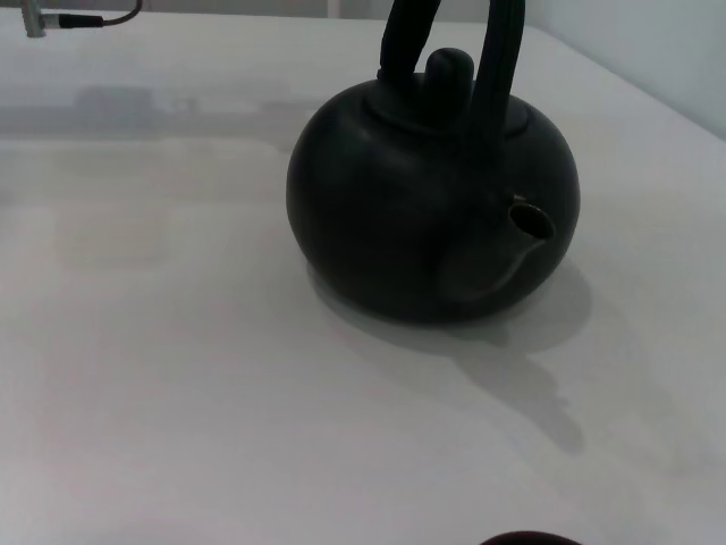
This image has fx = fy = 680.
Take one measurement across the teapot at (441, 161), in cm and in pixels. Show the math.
True span ≈ 12.1 cm
Endpoints: (290, 161), (573, 161)
Apparent span = 573 − 290 = 283 px
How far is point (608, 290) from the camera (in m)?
0.339
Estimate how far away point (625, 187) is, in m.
0.437
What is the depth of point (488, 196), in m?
0.254
